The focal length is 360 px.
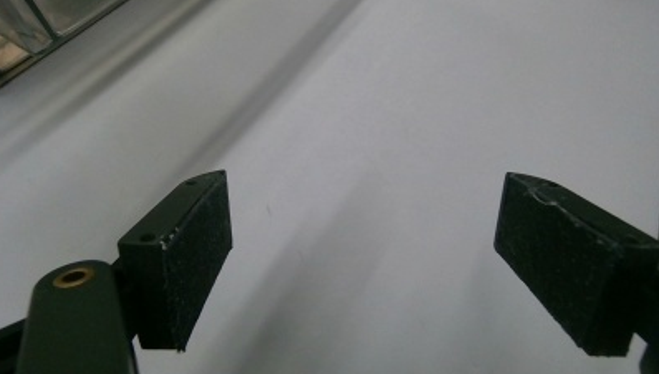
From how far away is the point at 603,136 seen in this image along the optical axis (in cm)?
19.2

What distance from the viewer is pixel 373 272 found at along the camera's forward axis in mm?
145

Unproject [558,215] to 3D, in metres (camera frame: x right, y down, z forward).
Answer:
(0.049, 0.006, 0.077)

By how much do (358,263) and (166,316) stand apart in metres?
0.089

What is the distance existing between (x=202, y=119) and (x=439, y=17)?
15.7 cm

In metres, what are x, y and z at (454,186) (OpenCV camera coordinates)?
(0.058, 0.000, 0.168)

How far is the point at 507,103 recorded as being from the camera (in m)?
0.196

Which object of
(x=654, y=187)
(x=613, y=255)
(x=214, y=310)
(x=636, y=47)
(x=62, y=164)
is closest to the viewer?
(x=613, y=255)

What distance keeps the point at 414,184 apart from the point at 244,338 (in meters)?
0.097

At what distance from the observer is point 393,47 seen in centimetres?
20.6

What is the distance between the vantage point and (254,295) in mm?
136

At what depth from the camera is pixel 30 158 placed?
15.3 cm

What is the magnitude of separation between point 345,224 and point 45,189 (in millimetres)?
126

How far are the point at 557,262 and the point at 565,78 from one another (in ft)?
0.580

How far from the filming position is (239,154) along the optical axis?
0.164 meters

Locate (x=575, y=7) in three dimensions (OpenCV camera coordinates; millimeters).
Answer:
(166, -122, 242)

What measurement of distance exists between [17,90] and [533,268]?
0.222 meters

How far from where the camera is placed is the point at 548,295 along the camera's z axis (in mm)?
82

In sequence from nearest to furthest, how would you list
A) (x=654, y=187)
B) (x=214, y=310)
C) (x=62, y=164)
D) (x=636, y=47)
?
(x=214, y=310) < (x=62, y=164) < (x=654, y=187) < (x=636, y=47)

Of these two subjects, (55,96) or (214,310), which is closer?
(214,310)

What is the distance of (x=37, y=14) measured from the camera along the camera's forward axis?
0.297ft

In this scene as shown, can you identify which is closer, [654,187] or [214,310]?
[214,310]

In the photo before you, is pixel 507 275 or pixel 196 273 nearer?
pixel 196 273
